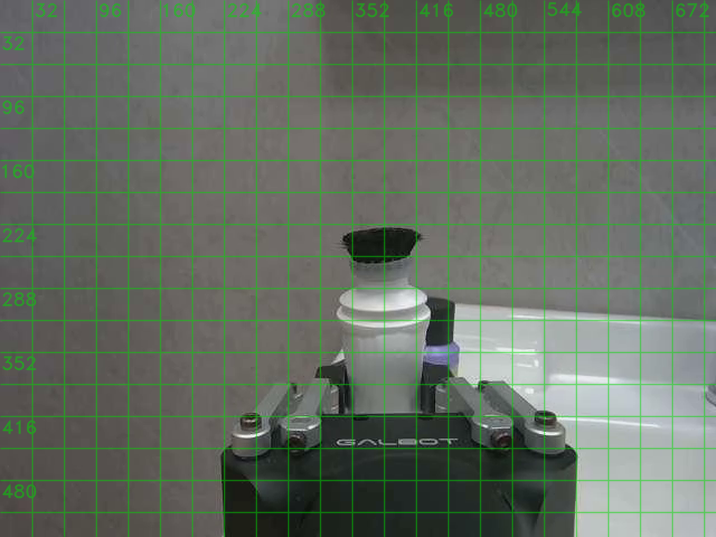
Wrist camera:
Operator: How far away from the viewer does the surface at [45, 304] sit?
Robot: I'd say 62.4 cm.
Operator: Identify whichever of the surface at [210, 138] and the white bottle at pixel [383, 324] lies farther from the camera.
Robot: It's the surface at [210, 138].
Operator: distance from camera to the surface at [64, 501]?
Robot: 68.0 cm from the camera.
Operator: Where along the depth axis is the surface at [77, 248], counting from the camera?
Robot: Estimated at 60.0 cm.
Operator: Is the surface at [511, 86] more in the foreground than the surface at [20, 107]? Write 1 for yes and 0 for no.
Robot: 1
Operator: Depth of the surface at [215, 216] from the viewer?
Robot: Depth: 56.0 cm.
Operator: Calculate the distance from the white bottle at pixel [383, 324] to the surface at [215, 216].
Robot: They're about 43.5 cm apart.
